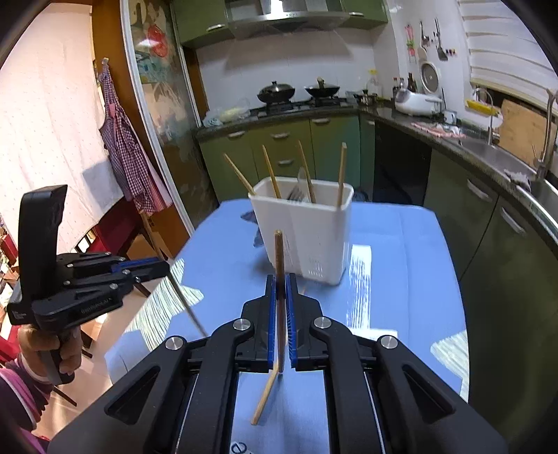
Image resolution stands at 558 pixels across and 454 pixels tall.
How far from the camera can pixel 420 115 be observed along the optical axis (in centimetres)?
100.8

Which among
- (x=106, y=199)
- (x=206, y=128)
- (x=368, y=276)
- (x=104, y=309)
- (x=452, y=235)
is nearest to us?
(x=104, y=309)

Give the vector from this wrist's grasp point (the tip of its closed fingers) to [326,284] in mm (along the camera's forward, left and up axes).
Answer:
(221, -83, -54)

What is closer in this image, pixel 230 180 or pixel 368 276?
pixel 368 276

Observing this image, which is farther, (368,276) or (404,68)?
(404,68)

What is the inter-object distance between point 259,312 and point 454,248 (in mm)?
926

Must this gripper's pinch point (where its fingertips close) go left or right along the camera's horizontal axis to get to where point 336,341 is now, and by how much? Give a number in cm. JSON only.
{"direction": "right", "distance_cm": 1.9}

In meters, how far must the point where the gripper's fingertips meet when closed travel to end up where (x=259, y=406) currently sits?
0.203

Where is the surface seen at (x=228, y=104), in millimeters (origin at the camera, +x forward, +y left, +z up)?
(1774, 470, 1205)

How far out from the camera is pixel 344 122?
1.435 m

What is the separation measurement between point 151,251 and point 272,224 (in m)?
1.799

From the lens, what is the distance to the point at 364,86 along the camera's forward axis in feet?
5.429

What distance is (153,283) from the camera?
1407 millimetres

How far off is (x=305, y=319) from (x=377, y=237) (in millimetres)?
384

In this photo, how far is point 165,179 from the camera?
1.076m

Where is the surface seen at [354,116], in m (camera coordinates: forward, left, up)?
(1.399, -0.585, 0.870)

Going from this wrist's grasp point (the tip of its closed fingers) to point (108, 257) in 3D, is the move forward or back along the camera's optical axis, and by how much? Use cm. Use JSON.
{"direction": "forward", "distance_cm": 4.8}

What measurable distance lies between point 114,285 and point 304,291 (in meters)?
0.282

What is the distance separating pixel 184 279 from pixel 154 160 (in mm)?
913

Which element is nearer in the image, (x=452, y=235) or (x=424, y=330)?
(x=424, y=330)

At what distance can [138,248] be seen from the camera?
1.714 m

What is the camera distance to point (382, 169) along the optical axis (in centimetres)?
126.4

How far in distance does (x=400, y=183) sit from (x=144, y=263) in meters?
1.257

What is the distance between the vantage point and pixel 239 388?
0.230 meters

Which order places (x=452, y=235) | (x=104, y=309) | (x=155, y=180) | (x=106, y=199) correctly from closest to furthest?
(x=104, y=309)
(x=452, y=235)
(x=106, y=199)
(x=155, y=180)

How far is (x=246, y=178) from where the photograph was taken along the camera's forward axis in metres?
1.724

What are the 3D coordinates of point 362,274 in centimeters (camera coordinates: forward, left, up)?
(34.9, -14.9, -7.7)
